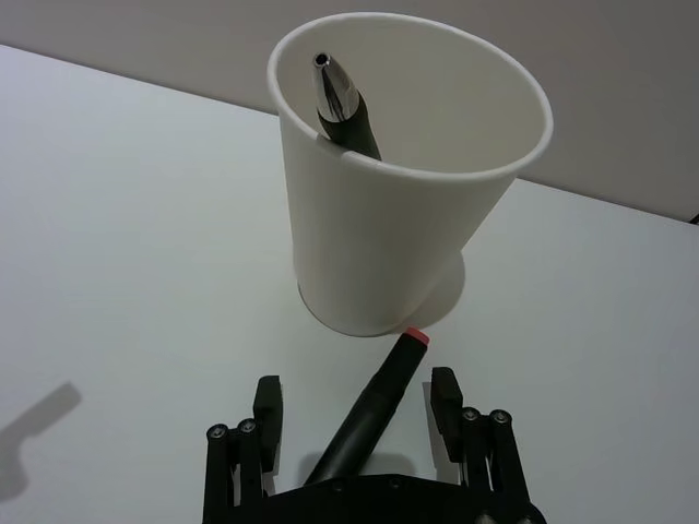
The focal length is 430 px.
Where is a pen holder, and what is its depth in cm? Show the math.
Location: (383, 229)
Opposite edges: (286, 185), (545, 148)
Span in pixels = √((545 − 286)² + (185 − 148)²) = 262 px
True span ≈ 8.4 cm
Depth = focal length × true span / span in pixels = 430 × 8.4 / 262 = 13.8 cm
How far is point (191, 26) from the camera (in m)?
0.272
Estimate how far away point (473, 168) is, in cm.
17.2
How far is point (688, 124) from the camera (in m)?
0.245
